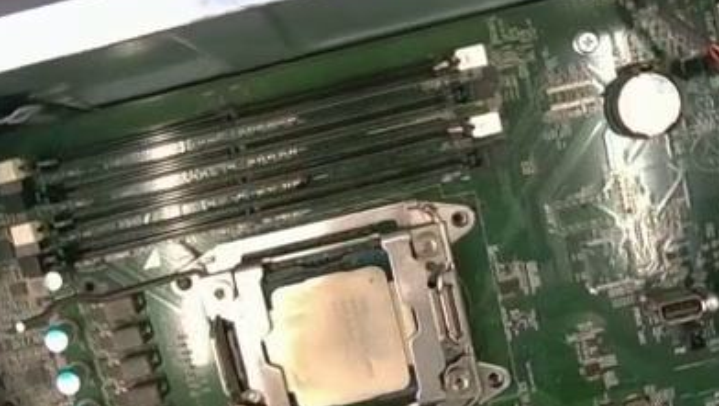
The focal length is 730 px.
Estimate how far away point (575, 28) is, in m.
0.234
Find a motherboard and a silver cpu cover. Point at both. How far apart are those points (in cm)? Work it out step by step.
Motherboard: pixel (472, 237), depth ≈ 24.2 cm
Silver cpu cover: pixel (336, 316), depth ≈ 23.6 cm
Gap across the image ≈ 5.2 cm
Depth gap = 24.2 − 23.6 = 0.6 cm
Straight-line distance = √(gap across the image² + depth gap²) = √(5.2² + 0.6²) = 5.2 cm
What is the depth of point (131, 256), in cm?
24.4
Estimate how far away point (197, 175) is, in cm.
24.0
